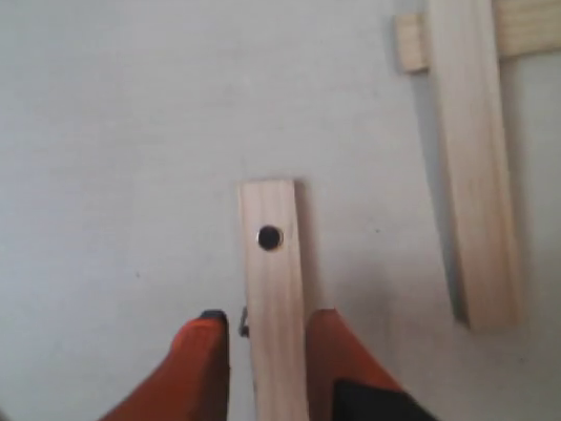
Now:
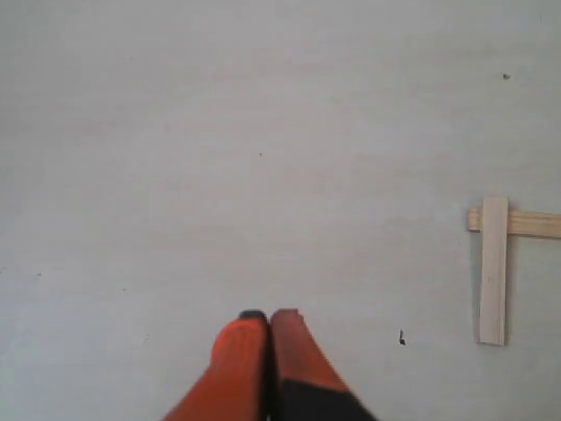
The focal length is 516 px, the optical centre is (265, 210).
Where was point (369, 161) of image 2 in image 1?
out of view
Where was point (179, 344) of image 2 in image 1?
out of view
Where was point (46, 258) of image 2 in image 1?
out of view
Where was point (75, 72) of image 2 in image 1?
out of view
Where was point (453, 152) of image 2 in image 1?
out of view
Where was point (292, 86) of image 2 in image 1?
out of view
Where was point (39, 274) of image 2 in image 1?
out of view
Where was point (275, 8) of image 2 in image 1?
out of view
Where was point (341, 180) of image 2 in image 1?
out of view
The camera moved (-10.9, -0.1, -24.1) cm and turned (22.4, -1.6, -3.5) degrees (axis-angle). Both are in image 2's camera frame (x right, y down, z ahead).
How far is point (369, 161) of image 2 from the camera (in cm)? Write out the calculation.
In image 1: out of view, so can't triangulate
Depth by eye ≈ 42.8 cm
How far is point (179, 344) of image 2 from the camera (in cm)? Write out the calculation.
In image 1: out of view, so can't triangulate
Depth by eye ≈ 37.9 cm
